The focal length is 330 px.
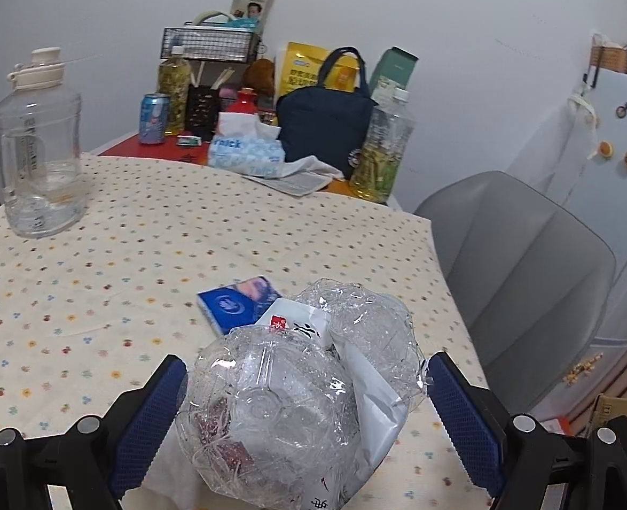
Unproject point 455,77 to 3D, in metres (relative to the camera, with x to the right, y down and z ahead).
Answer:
(0.463, -0.577, 0.883)

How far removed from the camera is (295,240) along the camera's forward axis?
17.37 inches

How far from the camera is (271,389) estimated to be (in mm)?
97

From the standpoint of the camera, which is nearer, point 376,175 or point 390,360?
point 390,360

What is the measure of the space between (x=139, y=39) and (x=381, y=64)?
0.764 m

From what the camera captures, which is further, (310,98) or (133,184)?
(310,98)

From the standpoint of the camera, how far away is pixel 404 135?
0.588 meters

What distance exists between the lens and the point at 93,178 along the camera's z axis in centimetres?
45.8

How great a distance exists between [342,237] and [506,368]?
16.21 inches

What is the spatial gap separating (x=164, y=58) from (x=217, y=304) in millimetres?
793

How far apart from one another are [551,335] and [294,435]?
572mm

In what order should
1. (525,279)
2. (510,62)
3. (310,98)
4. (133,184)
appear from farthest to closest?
(510,62) → (310,98) → (525,279) → (133,184)

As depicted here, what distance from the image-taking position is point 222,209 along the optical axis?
463mm

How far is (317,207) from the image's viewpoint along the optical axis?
1.806 feet

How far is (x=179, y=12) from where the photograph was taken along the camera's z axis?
743 millimetres

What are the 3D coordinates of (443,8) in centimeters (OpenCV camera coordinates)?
(41.3, -78.0, 75.9)

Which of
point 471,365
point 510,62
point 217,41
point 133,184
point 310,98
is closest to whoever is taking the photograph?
point 471,365

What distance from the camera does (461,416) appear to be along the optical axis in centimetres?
8.1

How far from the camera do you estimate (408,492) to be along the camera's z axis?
0.613 ft

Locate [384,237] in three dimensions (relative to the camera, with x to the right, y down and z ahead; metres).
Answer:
(0.114, -0.029, 0.520)

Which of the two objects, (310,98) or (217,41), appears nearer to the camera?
(310,98)

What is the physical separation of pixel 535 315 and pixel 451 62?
80.5cm

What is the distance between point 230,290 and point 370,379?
22.4 cm
